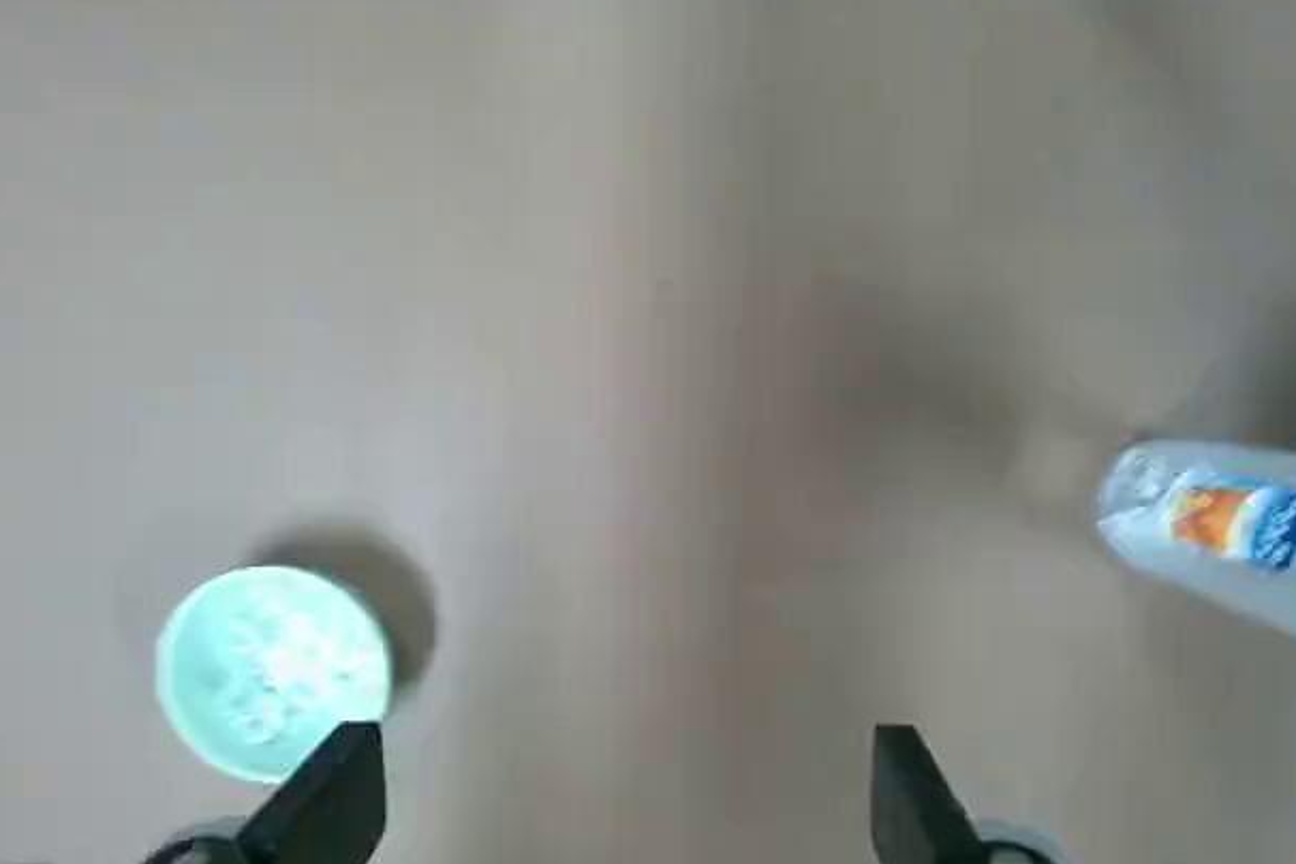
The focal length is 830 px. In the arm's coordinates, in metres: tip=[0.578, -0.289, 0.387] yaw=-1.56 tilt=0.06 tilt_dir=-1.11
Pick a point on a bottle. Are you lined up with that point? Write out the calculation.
Bottle: at (1252, 529)
Going straight down, the gripper lands at: (644, 484)
Offset right in the image ≈ 0.309 m
Offset up in the image ≈ -0.008 m
Image right, in the arm's axes = (cos(yaw), sin(yaw)) = (cos(-1.56), sin(-1.56)) = (0.011, -1.000)
Image up, in the arm's axes = (-sin(yaw), cos(yaw)) = (1.000, 0.011)
Move = offset right × image right + offset up × image up = 0.309 × (0.011, -1.000) + (-0.008) × (1.000, 0.011) = (-0.005, -0.309) m
Goal = tip + move = (0.578, -0.289) + (-0.005, -0.309) = (0.573, -0.598) m
Length of the move = √((-0.005)² + (-0.309)²) = 0.309 m
Lined up (within 0.02 m)? 0.309 ≥ 0.02, so no
